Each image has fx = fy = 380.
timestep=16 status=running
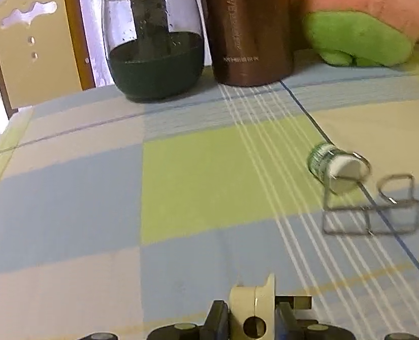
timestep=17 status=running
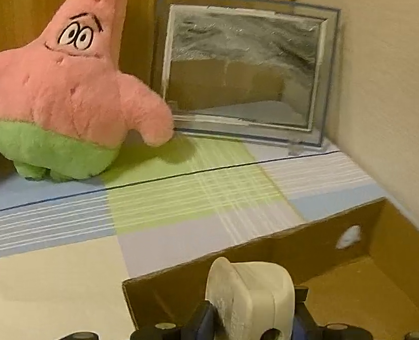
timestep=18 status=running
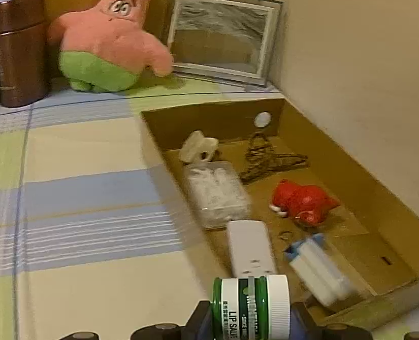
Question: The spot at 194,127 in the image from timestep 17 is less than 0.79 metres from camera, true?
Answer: Yes.

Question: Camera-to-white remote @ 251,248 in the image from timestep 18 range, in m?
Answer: 0.348 metres.

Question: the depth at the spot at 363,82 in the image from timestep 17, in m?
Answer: 0.414 metres.

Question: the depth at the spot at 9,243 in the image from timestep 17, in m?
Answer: 0.323 metres.

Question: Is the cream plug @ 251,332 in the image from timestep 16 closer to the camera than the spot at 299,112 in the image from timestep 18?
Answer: Yes.

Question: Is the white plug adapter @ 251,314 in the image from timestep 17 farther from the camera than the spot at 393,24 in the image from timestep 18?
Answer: No.

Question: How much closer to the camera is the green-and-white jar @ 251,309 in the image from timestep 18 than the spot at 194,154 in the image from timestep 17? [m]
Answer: 0.311 metres.

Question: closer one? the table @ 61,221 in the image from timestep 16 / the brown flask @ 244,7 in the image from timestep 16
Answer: The table.

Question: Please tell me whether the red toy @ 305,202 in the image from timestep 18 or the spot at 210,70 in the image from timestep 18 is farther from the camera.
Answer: The spot at 210,70 in the image from timestep 18.

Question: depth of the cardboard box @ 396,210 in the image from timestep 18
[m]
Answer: 0.364 metres.

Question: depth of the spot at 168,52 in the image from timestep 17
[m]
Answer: 0.447 metres.

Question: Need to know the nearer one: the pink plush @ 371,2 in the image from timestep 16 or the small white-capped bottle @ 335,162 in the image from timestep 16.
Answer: The small white-capped bottle.

